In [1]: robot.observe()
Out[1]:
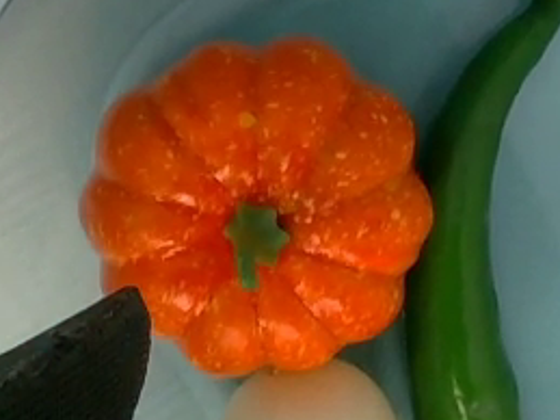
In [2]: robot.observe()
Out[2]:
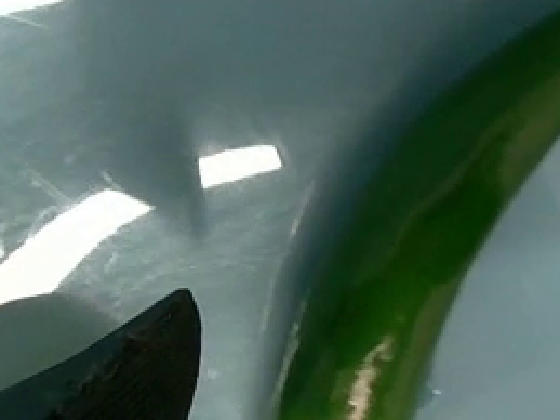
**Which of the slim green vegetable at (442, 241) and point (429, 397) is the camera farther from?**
Point (429, 397)

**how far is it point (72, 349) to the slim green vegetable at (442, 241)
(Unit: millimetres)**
79 mm

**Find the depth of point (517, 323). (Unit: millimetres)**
179 mm

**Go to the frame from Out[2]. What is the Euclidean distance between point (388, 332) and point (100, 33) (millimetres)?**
70 mm

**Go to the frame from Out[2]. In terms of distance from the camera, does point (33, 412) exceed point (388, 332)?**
No

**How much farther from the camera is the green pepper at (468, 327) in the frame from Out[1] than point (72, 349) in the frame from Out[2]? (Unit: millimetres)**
43 mm

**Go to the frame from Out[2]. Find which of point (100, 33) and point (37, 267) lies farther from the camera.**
Point (37, 267)

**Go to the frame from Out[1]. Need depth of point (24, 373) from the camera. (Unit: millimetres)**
110 mm

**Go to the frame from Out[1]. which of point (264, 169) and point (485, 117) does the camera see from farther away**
Point (485, 117)

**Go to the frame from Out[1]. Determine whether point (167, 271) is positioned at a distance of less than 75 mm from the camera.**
No

